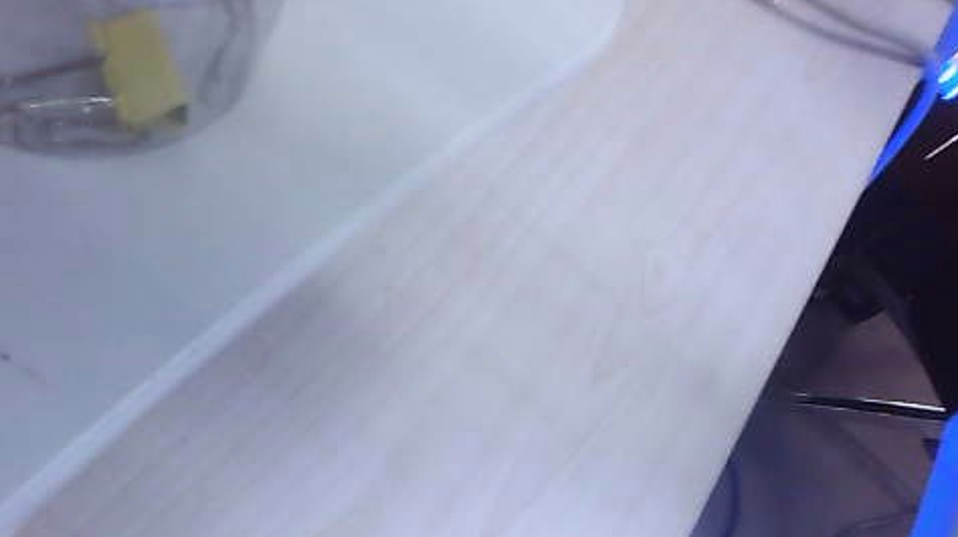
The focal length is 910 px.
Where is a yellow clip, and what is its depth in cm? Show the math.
Pixel: (146, 83)
Edges: (106, 81), (172, 62)
Span in pixels = √((172 - 106)² + (81 - 62)²) = 69 px
True span ≈ 1.6 cm
Depth = focal length × true span / span in pixels = 910 × 1.6 / 69 = 21.1 cm
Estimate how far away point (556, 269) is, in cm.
33.1
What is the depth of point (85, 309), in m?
0.195
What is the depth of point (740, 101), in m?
0.411
